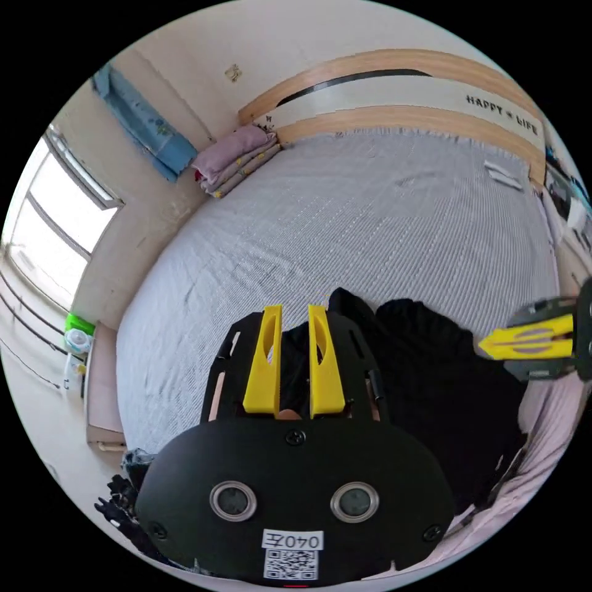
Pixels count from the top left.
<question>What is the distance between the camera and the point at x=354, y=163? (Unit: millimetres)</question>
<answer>around 643 millimetres</answer>
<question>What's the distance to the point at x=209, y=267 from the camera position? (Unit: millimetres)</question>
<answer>around 728 millimetres</answer>
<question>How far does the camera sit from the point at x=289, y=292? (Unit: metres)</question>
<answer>around 0.46 metres</answer>
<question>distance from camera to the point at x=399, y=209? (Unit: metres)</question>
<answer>around 0.42 metres</answer>
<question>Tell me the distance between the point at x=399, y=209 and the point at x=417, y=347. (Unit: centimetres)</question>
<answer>around 40 centimetres</answer>
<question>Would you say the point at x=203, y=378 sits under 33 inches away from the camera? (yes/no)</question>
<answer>yes</answer>
